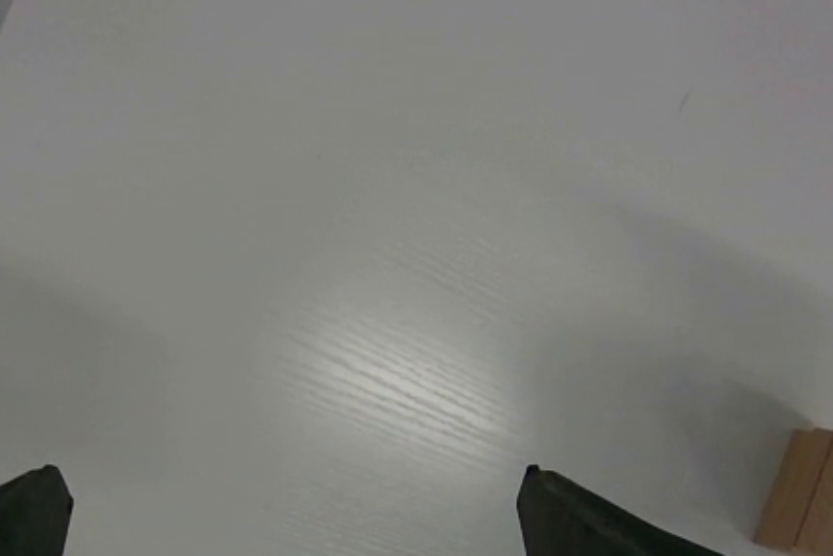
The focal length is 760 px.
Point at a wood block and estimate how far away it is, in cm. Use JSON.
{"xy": [806, 455], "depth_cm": 44.3}
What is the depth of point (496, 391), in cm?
41.6
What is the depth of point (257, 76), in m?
0.37
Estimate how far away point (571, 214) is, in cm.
41.6
